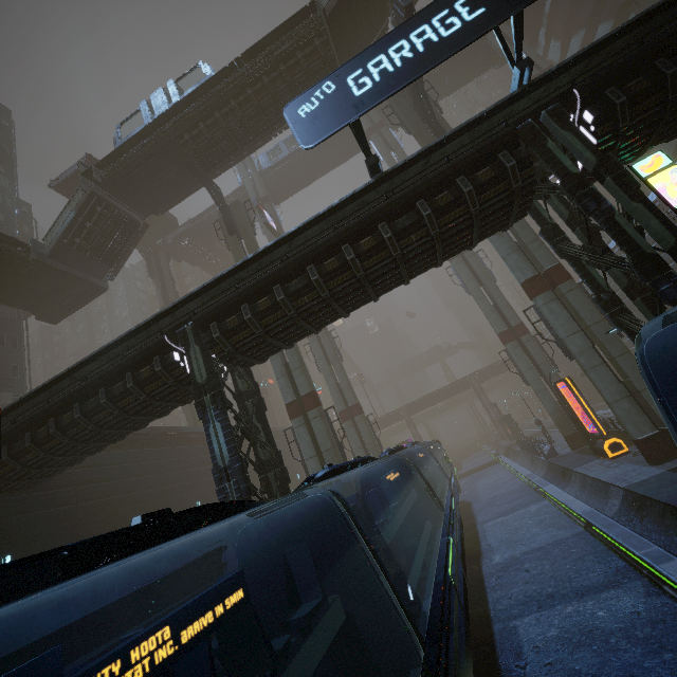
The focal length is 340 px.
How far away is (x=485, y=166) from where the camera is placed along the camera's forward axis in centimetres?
1042

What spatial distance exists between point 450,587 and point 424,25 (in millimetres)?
14799

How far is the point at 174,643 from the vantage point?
2158 millimetres

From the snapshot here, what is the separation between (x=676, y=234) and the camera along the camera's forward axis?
851cm

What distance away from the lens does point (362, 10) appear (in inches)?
897

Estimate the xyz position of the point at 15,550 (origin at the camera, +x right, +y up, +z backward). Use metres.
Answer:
(-14.66, -9.62, -15.36)

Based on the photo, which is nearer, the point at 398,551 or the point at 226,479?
the point at 226,479

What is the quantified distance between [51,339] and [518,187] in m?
92.4

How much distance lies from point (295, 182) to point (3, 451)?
41527mm

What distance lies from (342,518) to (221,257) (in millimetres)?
52588

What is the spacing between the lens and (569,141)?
9.97 metres

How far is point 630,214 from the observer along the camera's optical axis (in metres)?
9.20

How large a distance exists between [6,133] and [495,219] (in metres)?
59.0

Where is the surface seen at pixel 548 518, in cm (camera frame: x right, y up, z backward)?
(1097, -942, -1769)

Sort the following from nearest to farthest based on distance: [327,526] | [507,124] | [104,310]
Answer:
[327,526], [507,124], [104,310]

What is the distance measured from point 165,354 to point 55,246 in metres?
19.5

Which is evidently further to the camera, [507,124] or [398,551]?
[398,551]

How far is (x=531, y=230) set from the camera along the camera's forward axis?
19.0m

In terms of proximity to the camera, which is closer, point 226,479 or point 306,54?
point 226,479

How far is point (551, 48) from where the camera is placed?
4069cm

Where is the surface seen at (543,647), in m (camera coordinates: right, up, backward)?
(5.44, -8.22, -8.99)

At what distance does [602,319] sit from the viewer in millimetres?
16812

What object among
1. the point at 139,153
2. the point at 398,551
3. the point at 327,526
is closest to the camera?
the point at 327,526
